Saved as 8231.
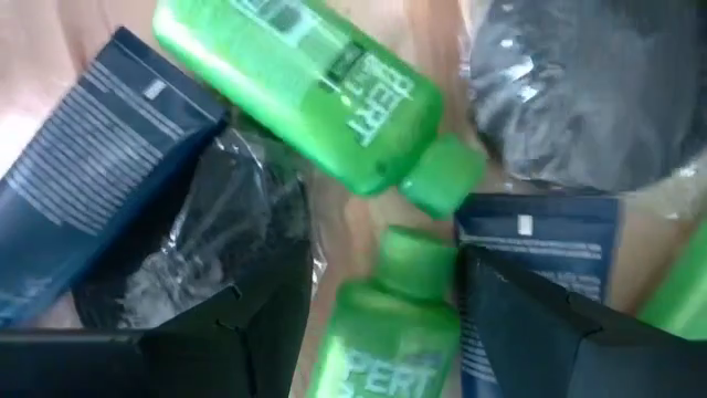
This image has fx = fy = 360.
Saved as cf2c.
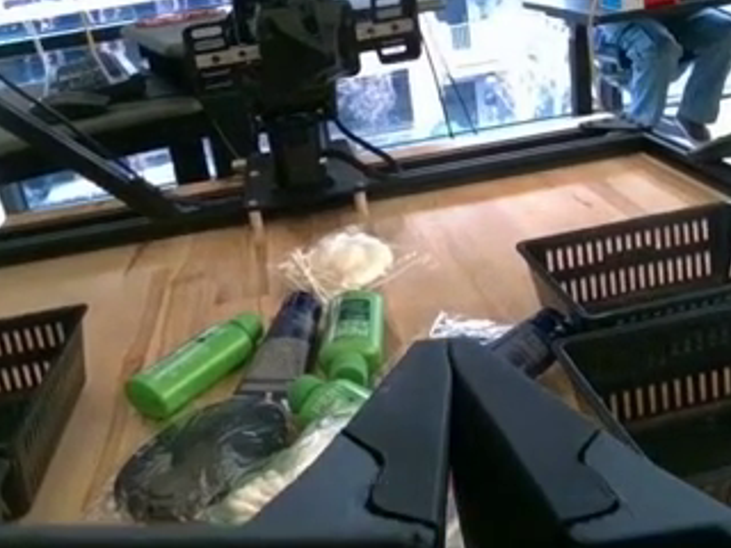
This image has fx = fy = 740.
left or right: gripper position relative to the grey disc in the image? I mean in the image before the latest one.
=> left
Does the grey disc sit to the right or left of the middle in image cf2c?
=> left
